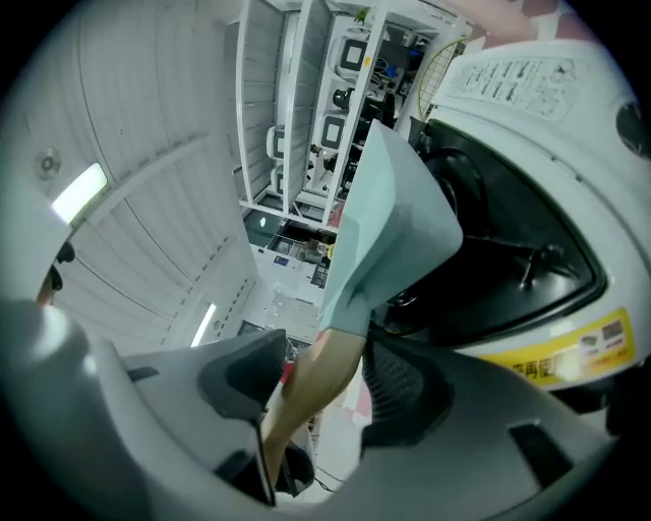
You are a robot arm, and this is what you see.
the surface at (304, 239) z distance from camera	5.92 m.
the surface at (310, 262) distance to camera	5.16 m.
closer to viewer the surface at (300, 254) vs the surface at (225, 164)	The surface at (225, 164).
far object the surface at (264, 141) vs the surface at (322, 393)	The surface at (264, 141).
the surface at (252, 216) z distance from camera	6.18 m.
the surface at (252, 216) to the surface at (310, 262) straight line	3.42 m.
line length the surface at (264, 141) to the surface at (300, 254)	4.18 m.
d(the surface at (225, 164), the surface at (322, 393))	2.72 m.
